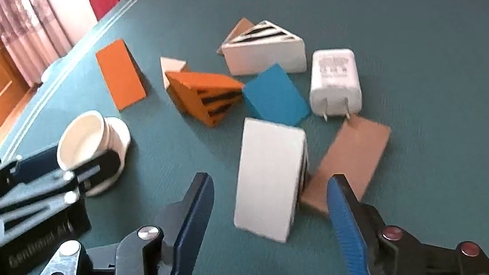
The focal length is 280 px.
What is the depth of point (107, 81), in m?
0.213
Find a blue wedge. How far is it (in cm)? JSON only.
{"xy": [277, 95], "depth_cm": 17.2}
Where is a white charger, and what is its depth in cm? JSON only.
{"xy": [335, 81], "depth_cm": 16.1}
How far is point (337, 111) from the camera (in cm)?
16.6
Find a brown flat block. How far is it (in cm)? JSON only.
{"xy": [349, 161], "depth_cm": 13.8}
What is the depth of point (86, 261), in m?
0.061
